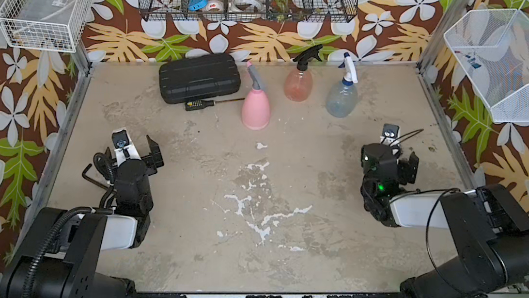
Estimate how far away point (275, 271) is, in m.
0.82
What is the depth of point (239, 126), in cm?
107.1
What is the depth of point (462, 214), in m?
0.49
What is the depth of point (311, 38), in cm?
119.3
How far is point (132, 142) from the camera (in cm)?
79.4
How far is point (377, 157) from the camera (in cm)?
73.4
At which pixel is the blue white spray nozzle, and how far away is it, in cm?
(349, 66), 98.9 cm
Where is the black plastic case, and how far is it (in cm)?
(195, 77), 111.8 cm
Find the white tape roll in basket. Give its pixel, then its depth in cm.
(242, 4), 100.2 cm
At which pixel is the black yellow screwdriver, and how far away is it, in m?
(190, 105), 1.092 m
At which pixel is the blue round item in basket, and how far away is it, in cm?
(197, 0), 96.8 cm
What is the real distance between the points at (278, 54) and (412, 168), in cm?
58.4
